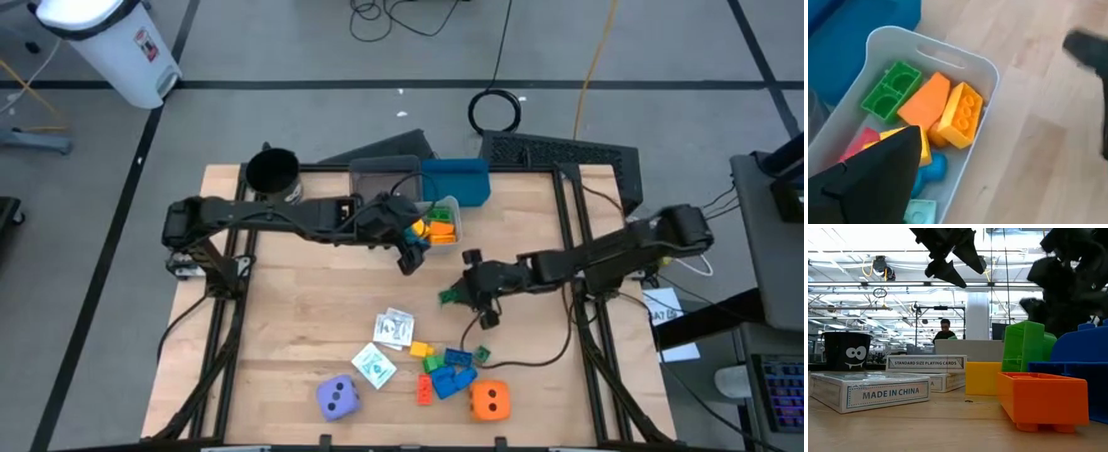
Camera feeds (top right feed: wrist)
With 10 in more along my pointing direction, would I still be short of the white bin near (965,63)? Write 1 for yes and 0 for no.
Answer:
0
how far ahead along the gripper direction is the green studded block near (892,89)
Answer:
about 18.4 cm
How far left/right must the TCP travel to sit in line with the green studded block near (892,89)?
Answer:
left: 10.8 cm
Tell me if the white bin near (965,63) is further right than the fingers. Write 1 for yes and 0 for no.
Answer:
0
